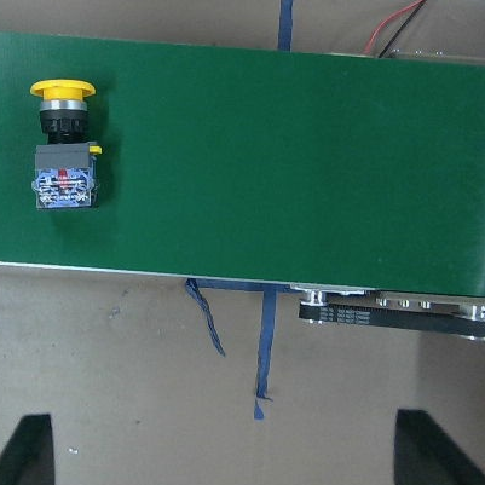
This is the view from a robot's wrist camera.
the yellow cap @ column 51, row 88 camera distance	34.0 cm
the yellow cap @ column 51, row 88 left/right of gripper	Left
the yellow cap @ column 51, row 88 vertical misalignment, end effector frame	Up by 11.8 cm
